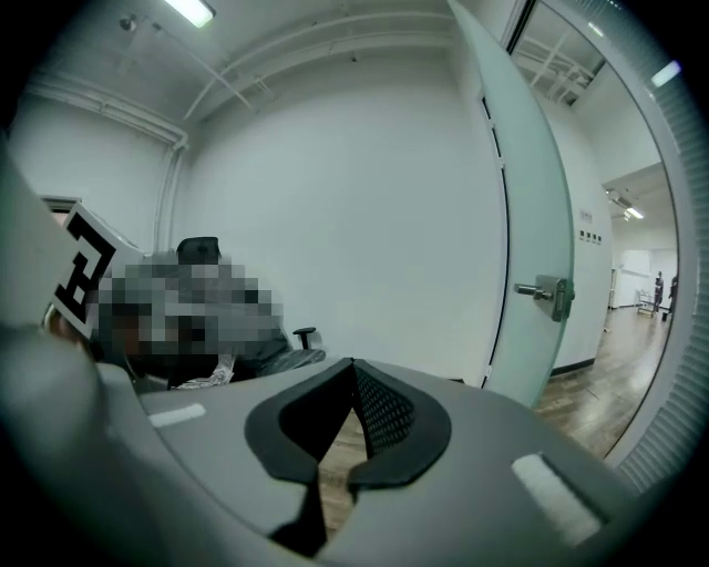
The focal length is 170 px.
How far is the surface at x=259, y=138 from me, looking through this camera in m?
1.23 m
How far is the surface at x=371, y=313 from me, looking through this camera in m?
1.15 m
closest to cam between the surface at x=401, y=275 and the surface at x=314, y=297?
The surface at x=401, y=275
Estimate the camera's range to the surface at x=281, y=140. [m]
1.18 m
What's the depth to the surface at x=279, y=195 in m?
1.23 m
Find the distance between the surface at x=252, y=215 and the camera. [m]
1.31 m
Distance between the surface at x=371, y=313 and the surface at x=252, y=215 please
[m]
1.34 m
